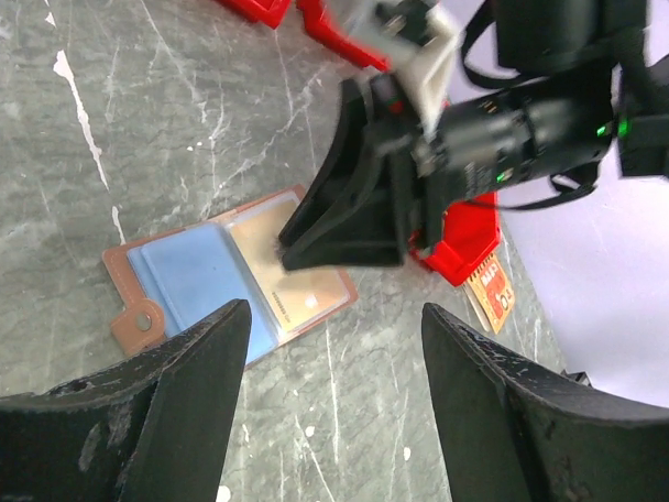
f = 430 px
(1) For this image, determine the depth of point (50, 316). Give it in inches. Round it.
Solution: 9
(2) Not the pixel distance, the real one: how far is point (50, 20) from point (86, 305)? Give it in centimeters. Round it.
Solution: 20
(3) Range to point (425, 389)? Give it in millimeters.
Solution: 410
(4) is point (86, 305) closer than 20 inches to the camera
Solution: yes
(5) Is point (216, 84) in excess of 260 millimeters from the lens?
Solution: yes
